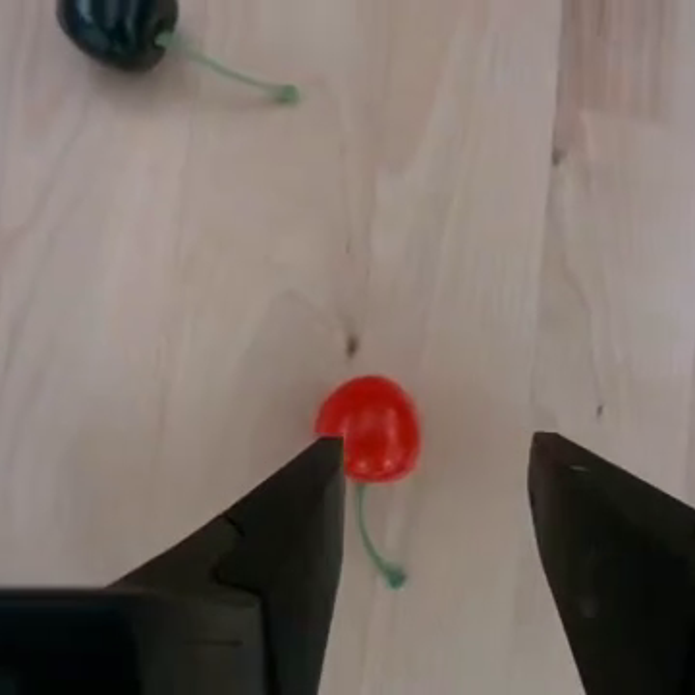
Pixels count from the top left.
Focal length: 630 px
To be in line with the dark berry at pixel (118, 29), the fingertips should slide seven centimetres to the left.
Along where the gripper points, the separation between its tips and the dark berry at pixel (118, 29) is six centimetres.
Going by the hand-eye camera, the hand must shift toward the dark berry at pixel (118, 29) up.
